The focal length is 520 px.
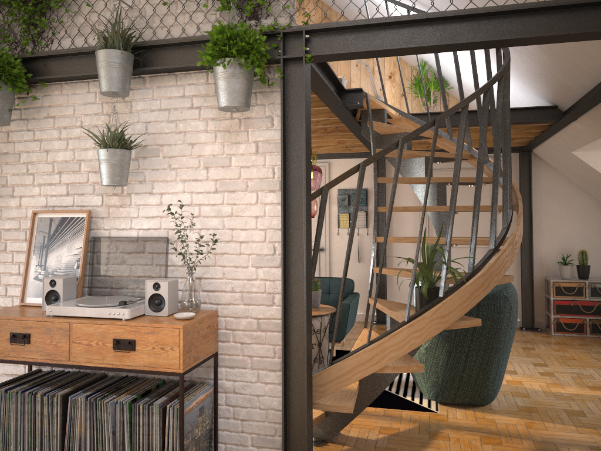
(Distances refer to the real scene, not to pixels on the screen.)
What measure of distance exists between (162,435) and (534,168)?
6.05 m

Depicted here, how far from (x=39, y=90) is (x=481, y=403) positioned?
153 inches

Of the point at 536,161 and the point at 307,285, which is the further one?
the point at 536,161

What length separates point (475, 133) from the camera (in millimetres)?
5559

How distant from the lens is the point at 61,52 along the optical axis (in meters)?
3.18

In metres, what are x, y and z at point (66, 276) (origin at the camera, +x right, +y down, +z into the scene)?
(-1.34, 0.42, 2.97)

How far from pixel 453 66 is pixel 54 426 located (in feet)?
17.1

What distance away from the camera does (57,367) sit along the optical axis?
3.23 meters

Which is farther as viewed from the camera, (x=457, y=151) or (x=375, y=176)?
(x=375, y=176)

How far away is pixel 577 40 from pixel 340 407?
7.52 feet

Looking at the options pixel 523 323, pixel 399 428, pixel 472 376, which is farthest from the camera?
pixel 523 323

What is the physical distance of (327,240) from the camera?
7.62 meters

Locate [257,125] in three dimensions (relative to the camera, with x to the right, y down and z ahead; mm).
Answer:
(-245, -442, 2951)

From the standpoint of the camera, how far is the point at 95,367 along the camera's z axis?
8.69ft

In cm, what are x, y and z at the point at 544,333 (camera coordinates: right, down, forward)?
(310, 166, 661)

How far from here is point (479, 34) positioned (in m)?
2.63

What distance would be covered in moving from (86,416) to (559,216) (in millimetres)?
6250

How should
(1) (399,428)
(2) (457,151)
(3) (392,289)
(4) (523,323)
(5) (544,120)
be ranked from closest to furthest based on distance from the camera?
1. (2) (457,151)
2. (1) (399,428)
3. (5) (544,120)
4. (4) (523,323)
5. (3) (392,289)

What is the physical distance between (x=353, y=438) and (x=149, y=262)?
5.90 feet

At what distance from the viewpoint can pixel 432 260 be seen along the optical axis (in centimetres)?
315

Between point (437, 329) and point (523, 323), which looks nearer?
point (437, 329)

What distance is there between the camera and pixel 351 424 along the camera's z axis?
3.74m

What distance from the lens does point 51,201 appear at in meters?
3.28
